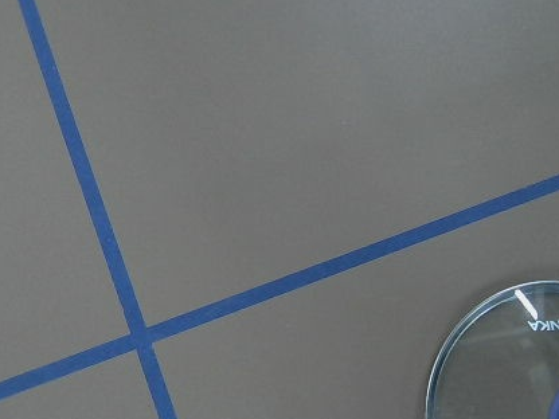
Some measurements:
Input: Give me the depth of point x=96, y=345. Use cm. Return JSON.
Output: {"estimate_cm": 38.4}
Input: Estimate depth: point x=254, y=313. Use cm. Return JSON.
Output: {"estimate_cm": 39.3}
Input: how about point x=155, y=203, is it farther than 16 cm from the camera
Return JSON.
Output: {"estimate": true}
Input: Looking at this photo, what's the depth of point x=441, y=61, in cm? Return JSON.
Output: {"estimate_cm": 43.2}
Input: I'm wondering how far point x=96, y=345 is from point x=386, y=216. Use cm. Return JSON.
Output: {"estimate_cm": 20.1}
